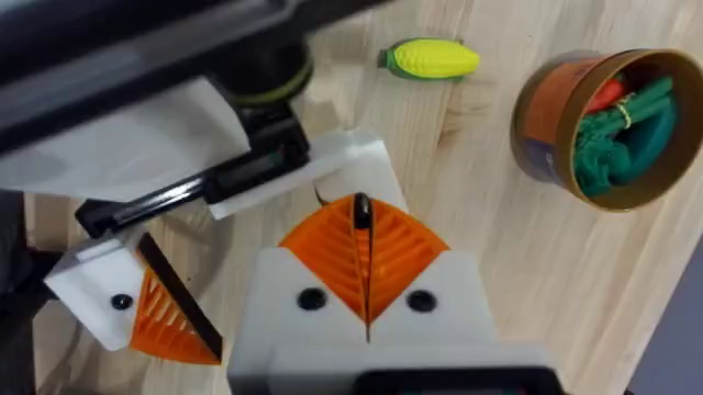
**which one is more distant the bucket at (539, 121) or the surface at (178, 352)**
The bucket at (539, 121), by depth.

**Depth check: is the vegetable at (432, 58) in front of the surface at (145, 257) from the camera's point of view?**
No.

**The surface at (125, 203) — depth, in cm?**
Maybe 16.9 cm.

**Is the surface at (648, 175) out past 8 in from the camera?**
Yes.

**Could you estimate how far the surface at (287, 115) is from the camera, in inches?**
7.3 in or so.

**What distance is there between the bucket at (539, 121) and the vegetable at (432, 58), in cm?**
roughly 11.6 cm

